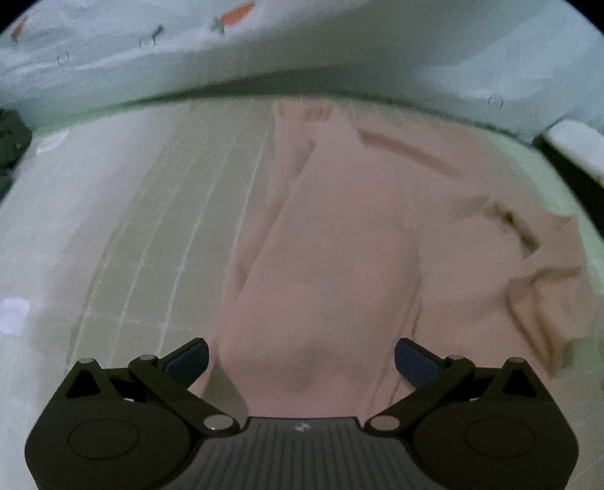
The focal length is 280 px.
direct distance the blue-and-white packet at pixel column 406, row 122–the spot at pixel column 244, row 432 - no blue-and-white packet in view
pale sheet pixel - column 302, row 49
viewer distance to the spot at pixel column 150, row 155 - 28 centimeters
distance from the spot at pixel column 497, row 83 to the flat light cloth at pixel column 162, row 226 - 54 centimeters
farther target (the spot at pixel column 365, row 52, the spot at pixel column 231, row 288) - the spot at pixel column 365, row 52
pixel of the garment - column 339, row 245
